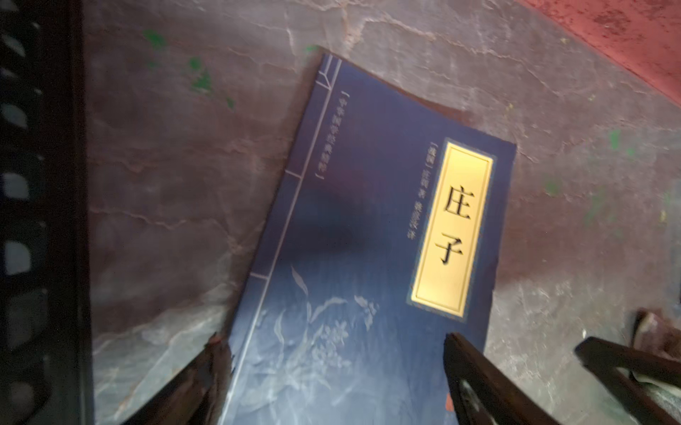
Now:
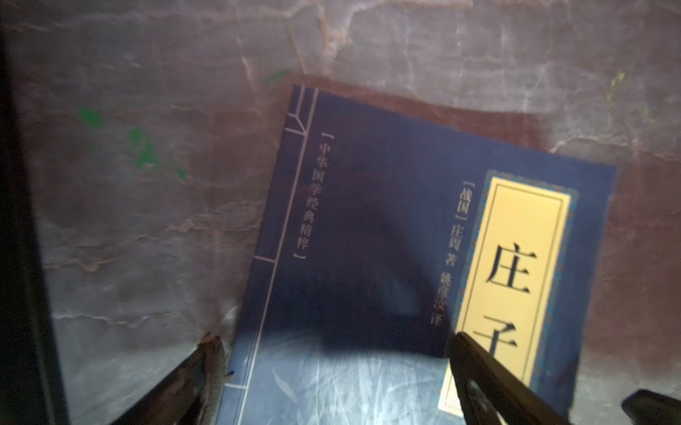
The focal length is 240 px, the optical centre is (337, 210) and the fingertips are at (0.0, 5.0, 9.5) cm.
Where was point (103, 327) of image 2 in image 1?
[141, 225]
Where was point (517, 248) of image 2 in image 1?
[462, 189]
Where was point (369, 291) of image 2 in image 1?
[367, 209]
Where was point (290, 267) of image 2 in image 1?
[312, 184]
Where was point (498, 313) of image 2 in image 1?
[451, 231]
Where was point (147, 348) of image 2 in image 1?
[181, 250]
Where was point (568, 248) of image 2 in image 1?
[492, 192]
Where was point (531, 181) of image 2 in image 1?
[471, 148]
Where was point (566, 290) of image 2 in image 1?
[488, 221]
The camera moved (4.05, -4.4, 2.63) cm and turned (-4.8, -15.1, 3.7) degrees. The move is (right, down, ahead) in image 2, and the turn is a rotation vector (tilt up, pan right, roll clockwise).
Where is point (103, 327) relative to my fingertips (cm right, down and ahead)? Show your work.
Same point in image 1: (141, 225)
Lens distortion: small
Corrected for the turn = (141, 225) rotated by (4.8, 15.1, -3.7) degrees = (230, 213)
Parallax in x = 230 − 103 = 127 px
Pixels from centre = 230 − 337 = -107 px
Depth = (focal length × move right − pixels from centre × move ahead) / parallax = (240 × 4.05 − (-107) × 2.63) / 127 = (972 − (-281.41)) / 127 = 1253.41 / 127 = 9.9 cm
Right of the camera ≈ -9.8 cm
Down from the camera ≈ 4.5 cm
Offset = (right, down, depth) − fingertips = (-9.8, 4.5, 9.9) − (0.0, 5.0, 9.5) = (-9.8, -0.5, 0.4) cm
If I closed now, would that point be between the fingertips? no
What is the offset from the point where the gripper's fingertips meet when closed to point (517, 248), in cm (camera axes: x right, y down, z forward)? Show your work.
Same point in image 1: (462, 189)
Lens distortion: small
Corrected for the turn = (462, 189) rotated by (4.8, 15.1, -3.7) degrees = (558, 150)
Parallax in y = 150 − 248 = -98 px
Pixels from centre = 150 − 210 = -60 px
Depth = (focal length × move down − pixels from centre × move ahead) / parallax = (240 × (-4.4) − (-60) × 2.63) / (-98) = (-1056 − (-157.8)) / (-98) = -898.2 / (-98) = 9.2 cm
Right of the camera ≈ 6.9 cm
Down from the camera ≈ 1.3 cm
Offset = (right, down, depth) − fingertips = (6.9, 1.3, 9.2) − (0.0, 5.0, 9.5) = (6.9, -3.7, -0.3) cm
If I closed now, would that point be between the fingertips? no
